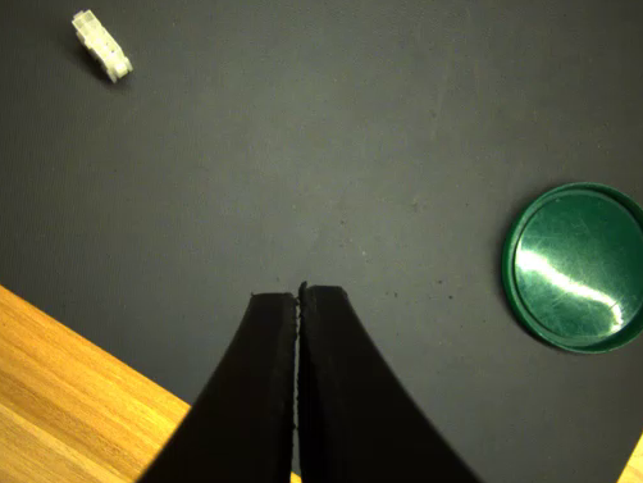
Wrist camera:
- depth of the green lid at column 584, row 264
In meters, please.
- From the lens, the green lid at column 584, row 264 is about 0.387 m away.
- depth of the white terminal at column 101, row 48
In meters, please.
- From the lens, the white terminal at column 101, row 48 is about 0.336 m away.
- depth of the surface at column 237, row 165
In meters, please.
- From the lens, the surface at column 237, row 165 is about 0.364 m away.
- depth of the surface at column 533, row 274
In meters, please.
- From the lens, the surface at column 533, row 274 is about 0.383 m away.
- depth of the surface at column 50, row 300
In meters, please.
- From the lens, the surface at column 50, row 300 is about 0.343 m away.
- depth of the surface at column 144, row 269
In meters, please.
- From the lens, the surface at column 144, row 269 is about 0.352 m away.
